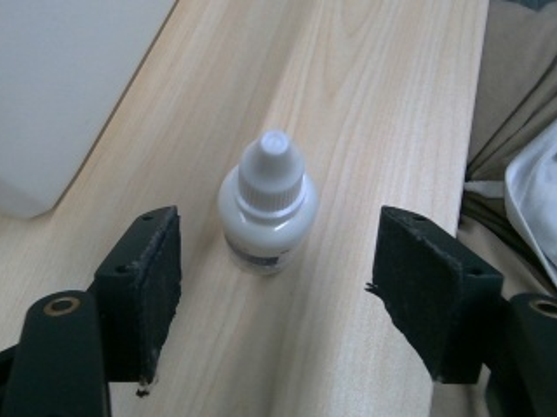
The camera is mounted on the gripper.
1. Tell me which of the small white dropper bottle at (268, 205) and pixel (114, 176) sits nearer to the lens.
small white dropper bottle at (268, 205)
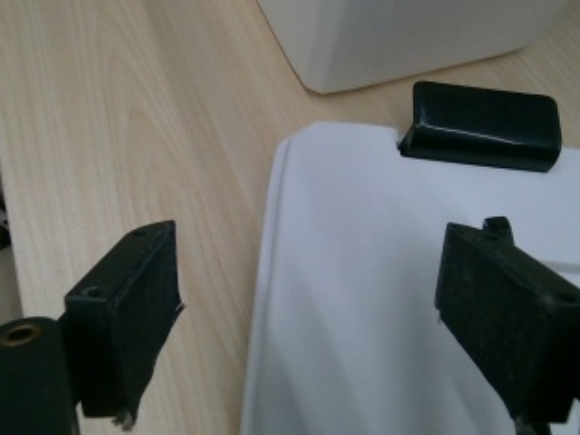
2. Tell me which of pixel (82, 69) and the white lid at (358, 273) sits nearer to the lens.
white lid at (358, 273)
